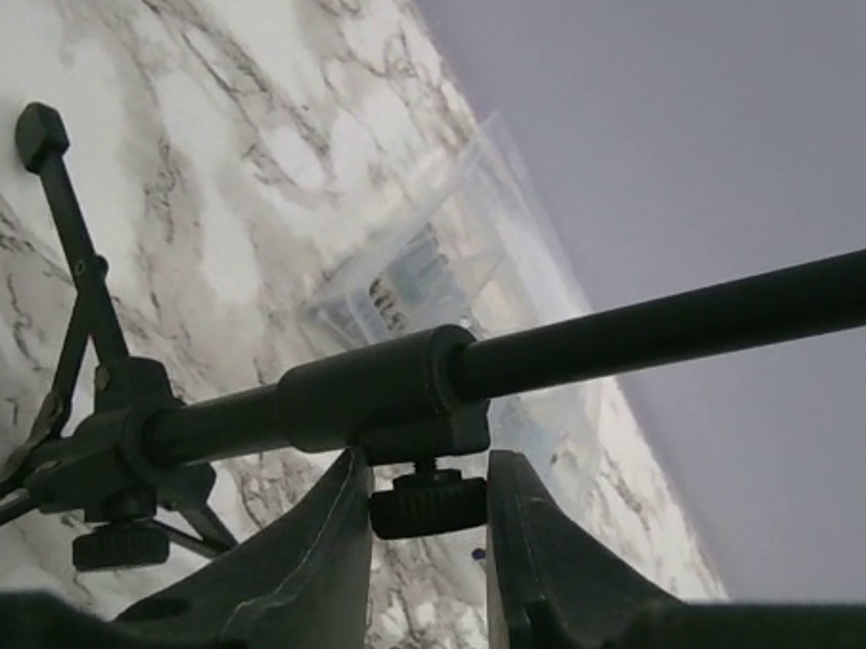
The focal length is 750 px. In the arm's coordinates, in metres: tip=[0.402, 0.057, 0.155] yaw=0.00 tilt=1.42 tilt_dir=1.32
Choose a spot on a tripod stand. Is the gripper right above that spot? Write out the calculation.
Tripod stand: at (713, 314)
Where the gripper would land: (45, 543)
Error right in the image ≈ -0.019 m, ignoring height (the point only appears right of the landing spot because of the viewpoint)
Error up in the image ≈ 0.008 m
Image right, in the arm's axes = (cos(yaw), sin(yaw)) = (cos(0.00), sin(0.00)) = (1.000, 0.000)
Image up, in the arm's axes = (-sin(yaw), cos(yaw)) = (0.000, 1.000)
Move = error right * image right + error up * image up = -0.019 * (1.000, 0.000) + 0.008 * (0.000, 1.000) = (-0.019, 0.008) m
Goal = tip + move = (0.402, 0.057) + (-0.019, 0.008) = (0.383, 0.065) m
Length of the move = sqrt((-0.019)^2 + 0.008^2) = 0.021 m
Lined up (within 0.02 m)? 0.021 >= 0.02, so no
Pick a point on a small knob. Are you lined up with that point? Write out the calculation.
Small knob: at (426, 502)
Where the gripper would land: (45, 543)
Error right in the image ≈ -0.012 m, ignoring height (the point only appears right of the landing spot because of the viewpoint)
Error up in the image ≈ -0.010 m, ignoring height (the point only appears above the landing spot because of the viewpoint)
Image right, in the arm's axes = (cos(yaw), sin(yaw)) = (cos(0.00), sin(0.00)) = (1.000, 0.000)
Image up, in the arm's axes = (-sin(yaw), cos(yaw)) = (0.000, 1.000)
Move = error right * image right + error up * image up = -0.012 * (1.000, 0.000) + (-0.010) * (0.000, 1.000) = (-0.012, -0.010) m
Goal = tip + move = (0.402, 0.057) + (-0.012, -0.010) = (0.390, 0.047) m
Length of the move = sqrt((-0.012)^2 + (-0.010)^2) = 0.016 m
Lined up (within 0.02 m)? 0.016 < 0.02, so yes
